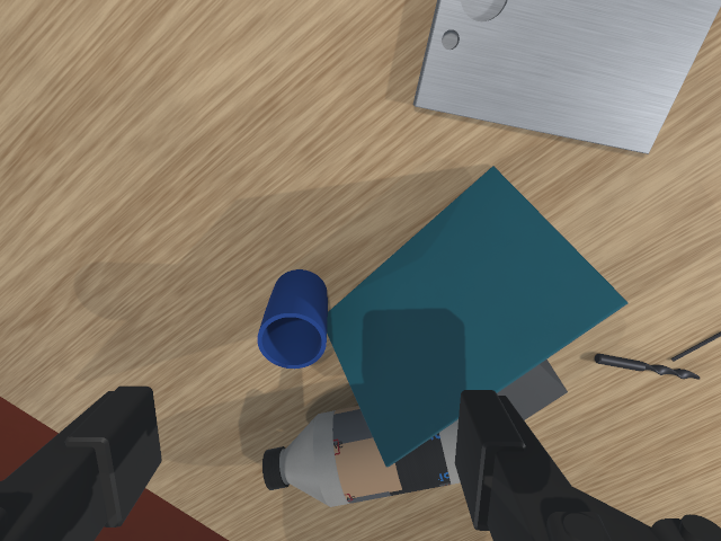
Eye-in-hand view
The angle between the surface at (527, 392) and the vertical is 90°.
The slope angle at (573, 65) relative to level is 0°.
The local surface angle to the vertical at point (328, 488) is 77°.
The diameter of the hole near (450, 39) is 10 mm.
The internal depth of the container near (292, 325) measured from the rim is 55 mm.
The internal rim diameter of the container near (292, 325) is 35 mm.
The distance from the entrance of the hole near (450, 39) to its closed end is 4 mm.
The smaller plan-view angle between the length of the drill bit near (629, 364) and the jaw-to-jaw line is 13°.
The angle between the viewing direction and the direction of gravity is 28°.
